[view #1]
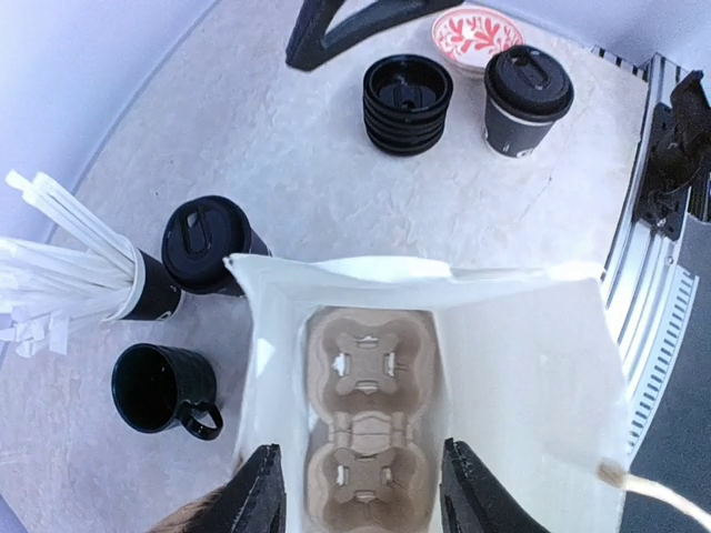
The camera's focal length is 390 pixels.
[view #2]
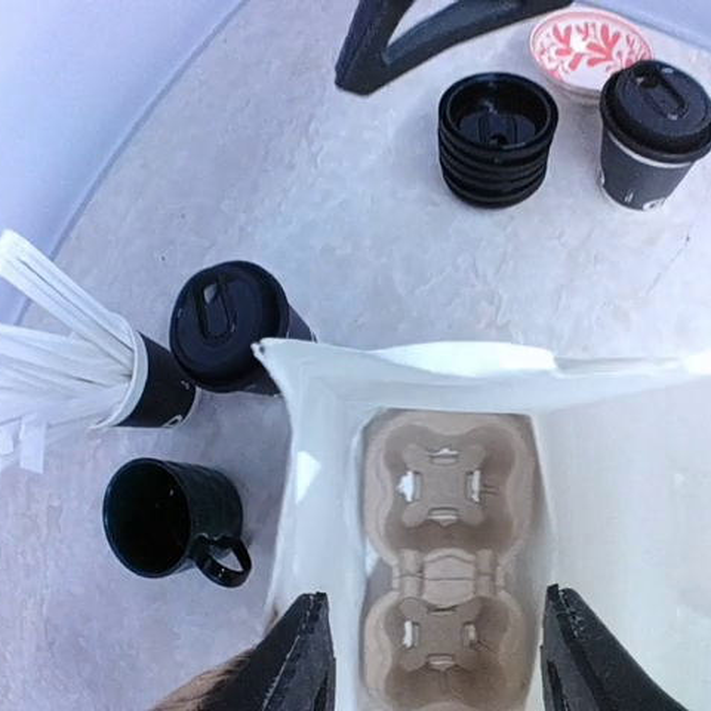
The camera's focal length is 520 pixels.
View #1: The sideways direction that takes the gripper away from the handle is right.
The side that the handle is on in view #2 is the left.
